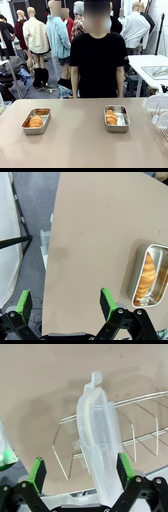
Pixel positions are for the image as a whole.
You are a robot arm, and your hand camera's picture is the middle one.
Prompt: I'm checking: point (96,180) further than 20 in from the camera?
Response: nope

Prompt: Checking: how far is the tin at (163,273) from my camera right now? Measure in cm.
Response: 34.7

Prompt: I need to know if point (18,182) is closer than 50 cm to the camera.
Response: nope

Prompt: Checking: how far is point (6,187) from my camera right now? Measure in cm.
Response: 86.8

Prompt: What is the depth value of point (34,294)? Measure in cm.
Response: 123.6

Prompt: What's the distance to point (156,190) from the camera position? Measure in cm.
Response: 31.4

